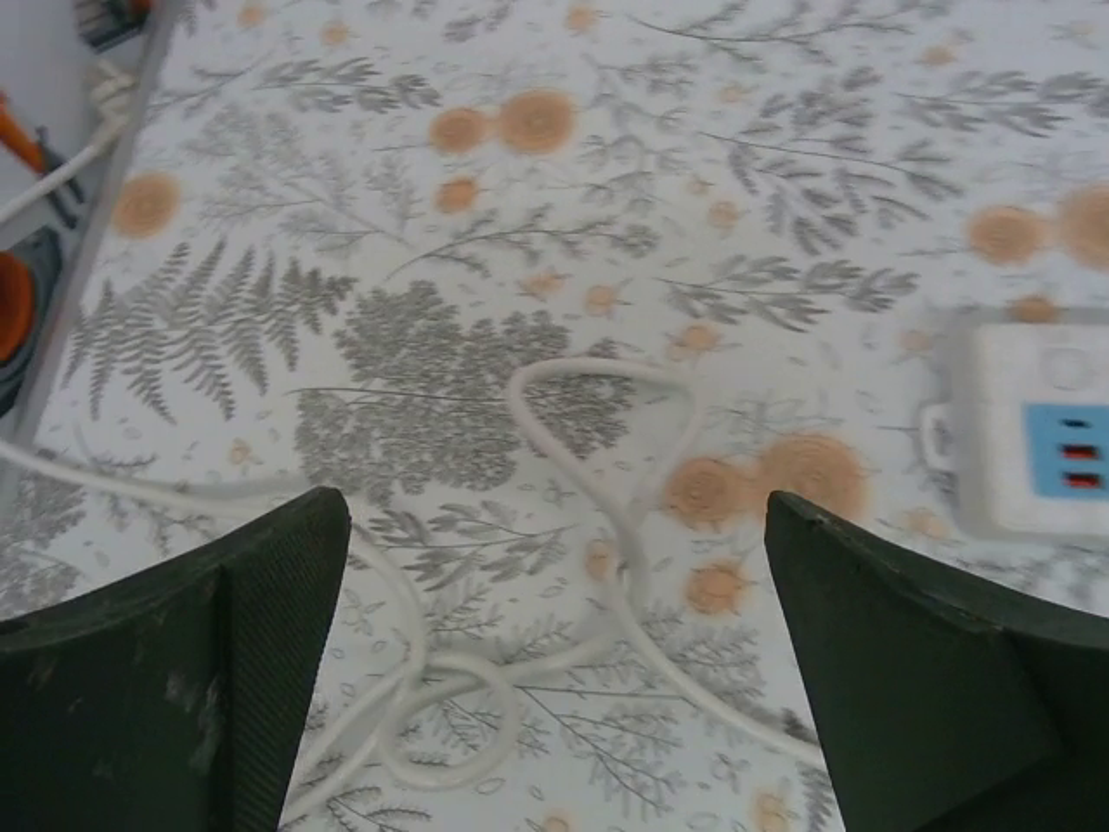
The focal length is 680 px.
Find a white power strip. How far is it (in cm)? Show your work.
Position in the image: (1023, 429)
Edge pixels: (1014, 323), (1014, 536)
Size in the image = 536 − 323 = 213 px
Physical size ≈ 7.9 cm
Depth = focal length × physical size ÷ size in the image = 680 × 7.9 ÷ 213 = 25.2 cm
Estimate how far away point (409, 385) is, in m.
0.313
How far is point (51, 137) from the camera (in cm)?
41.1
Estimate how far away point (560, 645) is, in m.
0.271
